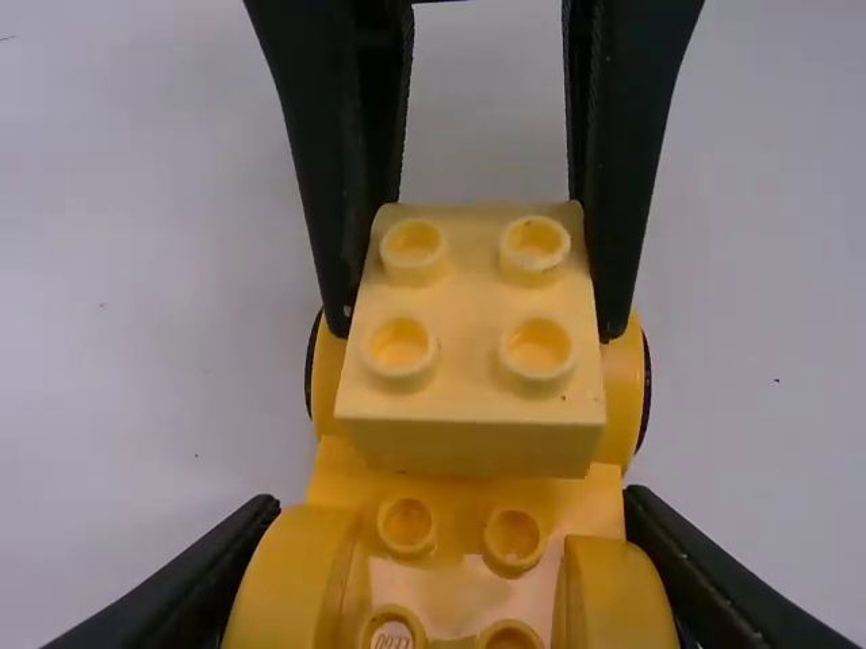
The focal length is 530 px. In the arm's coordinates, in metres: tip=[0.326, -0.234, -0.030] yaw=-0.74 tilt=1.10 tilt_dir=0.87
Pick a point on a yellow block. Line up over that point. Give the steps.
Yellow block: at (470, 379)
Going straight down, the gripper lands at: (447, 521)
Offset right in the picture ≈ 0.006 m
Offset up in the picture ≈ 0.007 m
Picture right, in the arm's axes = (cos(yaw), sin(yaw)) = (cos(-0.74), sin(-0.74)) = (0.738, -0.674)
Picture up, in the arm's axes = (-sin(yaw), cos(yaw)) = (0.674, 0.738)
Move = offset right · picture right + offset up · picture up = 0.006 · (0.738, -0.674) + 0.007 · (0.674, 0.738) = (0.009, 0.001) m
New position = tip + move = (0.326, -0.234) + (0.009, 0.001) = (0.335, -0.233) m
Length of the move = √(0.009² + 0.001²) = 0.009 m
Lined up before the move (within 0.02 m)? 0.009 < 0.02, so yes
